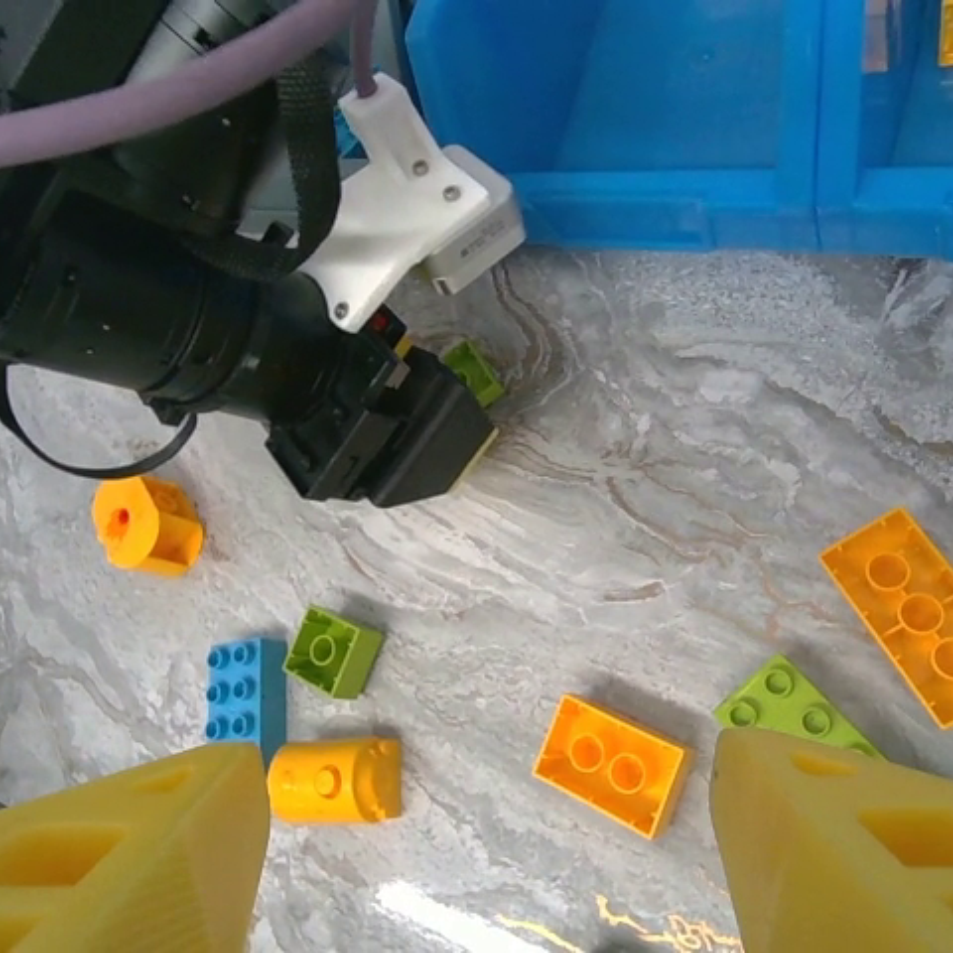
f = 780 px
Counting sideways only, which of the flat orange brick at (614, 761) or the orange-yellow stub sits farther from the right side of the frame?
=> The orange-yellow stub
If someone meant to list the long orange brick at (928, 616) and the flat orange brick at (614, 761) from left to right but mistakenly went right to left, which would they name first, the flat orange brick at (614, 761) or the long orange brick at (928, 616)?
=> The long orange brick
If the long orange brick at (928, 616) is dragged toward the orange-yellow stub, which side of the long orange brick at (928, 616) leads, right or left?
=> Left
